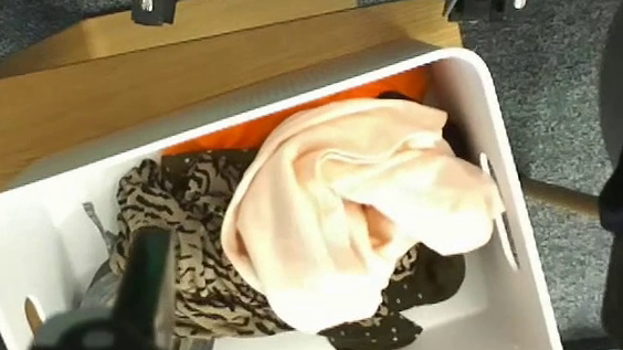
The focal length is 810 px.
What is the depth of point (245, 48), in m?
0.672
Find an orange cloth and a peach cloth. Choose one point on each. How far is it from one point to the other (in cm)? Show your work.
Orange cloth: at (411, 88), depth ≈ 65.7 cm
Peach cloth: at (357, 188), depth ≈ 59.7 cm
Offset across the image ≈ 9.4 cm
Depth offset = 65.7 - 59.7 = 6.0 cm
Straight-line distance = sqrt(offset across the image^2 + depth offset^2) = sqrt(9.4^2 + 6.0^2) = 11.2 cm
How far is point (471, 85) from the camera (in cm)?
55.6
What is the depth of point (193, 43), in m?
0.675
